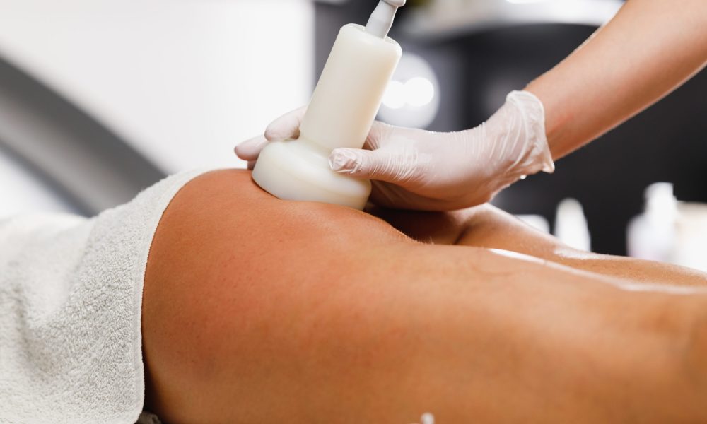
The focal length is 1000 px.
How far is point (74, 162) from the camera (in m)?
1.239
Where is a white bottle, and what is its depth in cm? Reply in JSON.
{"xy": [655, 225], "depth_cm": 152.4}
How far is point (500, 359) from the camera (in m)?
0.493
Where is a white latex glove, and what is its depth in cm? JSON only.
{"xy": [436, 156], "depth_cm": 69.2}
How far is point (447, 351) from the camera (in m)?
0.503
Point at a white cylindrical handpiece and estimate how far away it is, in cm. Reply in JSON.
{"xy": [333, 123], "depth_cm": 63.2}
